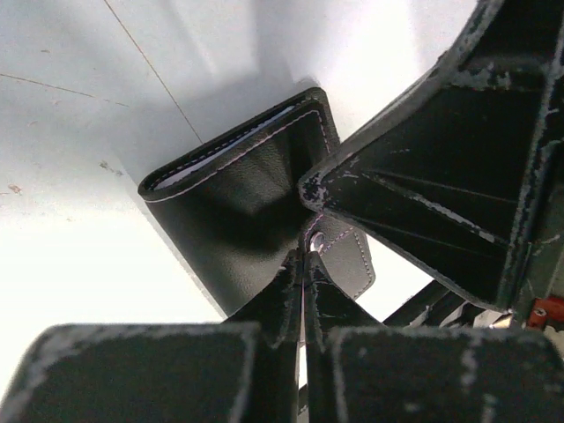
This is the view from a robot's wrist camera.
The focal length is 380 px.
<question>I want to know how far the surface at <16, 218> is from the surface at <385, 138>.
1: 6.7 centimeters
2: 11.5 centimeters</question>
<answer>2: 11.5 centimeters</answer>
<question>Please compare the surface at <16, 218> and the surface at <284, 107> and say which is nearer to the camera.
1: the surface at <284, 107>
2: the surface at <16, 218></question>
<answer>2: the surface at <16, 218></answer>
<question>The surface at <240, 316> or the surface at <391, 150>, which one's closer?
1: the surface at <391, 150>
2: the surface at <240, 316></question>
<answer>2: the surface at <240, 316></answer>
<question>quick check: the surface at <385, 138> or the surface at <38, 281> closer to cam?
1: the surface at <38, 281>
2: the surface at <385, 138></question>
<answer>2: the surface at <385, 138></answer>
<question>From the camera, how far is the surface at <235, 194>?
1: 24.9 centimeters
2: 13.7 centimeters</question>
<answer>2: 13.7 centimeters</answer>
